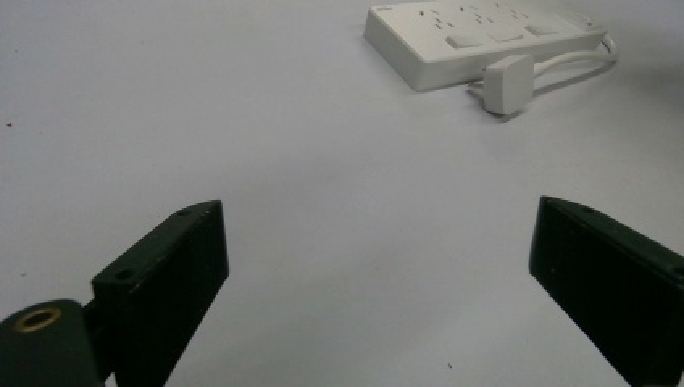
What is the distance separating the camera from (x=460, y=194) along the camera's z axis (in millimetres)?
204

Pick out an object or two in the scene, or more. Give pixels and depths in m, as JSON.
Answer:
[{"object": "distant strip", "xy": [475, 39], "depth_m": 0.273}]

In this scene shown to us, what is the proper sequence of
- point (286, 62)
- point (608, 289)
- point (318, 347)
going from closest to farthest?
point (608, 289) < point (318, 347) < point (286, 62)

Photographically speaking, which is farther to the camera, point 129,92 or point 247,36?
point 247,36

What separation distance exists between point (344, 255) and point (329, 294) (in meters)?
0.021

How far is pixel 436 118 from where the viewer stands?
24.6 cm

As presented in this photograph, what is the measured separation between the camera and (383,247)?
0.574 feet

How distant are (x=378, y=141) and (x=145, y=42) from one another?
191mm

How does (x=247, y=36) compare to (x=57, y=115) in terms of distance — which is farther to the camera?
(x=247, y=36)

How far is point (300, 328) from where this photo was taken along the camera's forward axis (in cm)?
14.6

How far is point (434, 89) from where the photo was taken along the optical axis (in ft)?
0.882

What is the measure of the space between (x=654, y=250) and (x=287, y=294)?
12.5 centimetres

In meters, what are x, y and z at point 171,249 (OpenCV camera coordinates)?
(-0.035, 0.011, 0.072)

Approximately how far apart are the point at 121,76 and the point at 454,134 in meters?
0.227

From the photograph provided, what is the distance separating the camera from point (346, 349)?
0.468 feet

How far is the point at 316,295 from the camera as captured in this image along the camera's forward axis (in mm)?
155

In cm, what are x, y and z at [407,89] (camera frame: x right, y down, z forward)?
(4.9, -7.9, 26.4)

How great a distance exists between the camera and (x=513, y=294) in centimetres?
16.7
